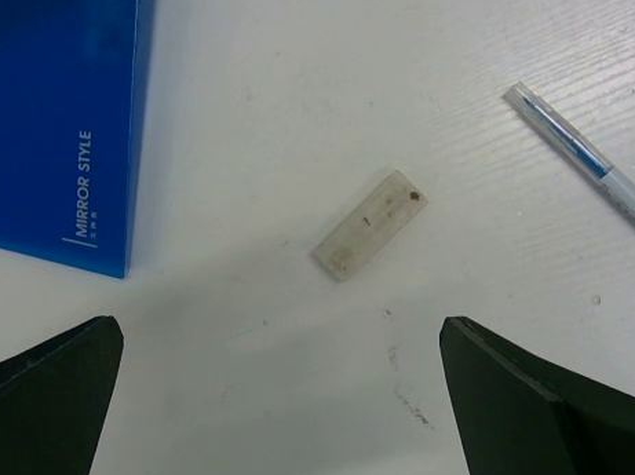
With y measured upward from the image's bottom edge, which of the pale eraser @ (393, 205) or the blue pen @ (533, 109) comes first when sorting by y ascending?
The pale eraser.
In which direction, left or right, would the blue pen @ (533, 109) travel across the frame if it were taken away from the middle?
Right.
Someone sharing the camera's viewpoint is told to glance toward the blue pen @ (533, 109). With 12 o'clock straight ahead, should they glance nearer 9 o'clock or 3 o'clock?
3 o'clock.
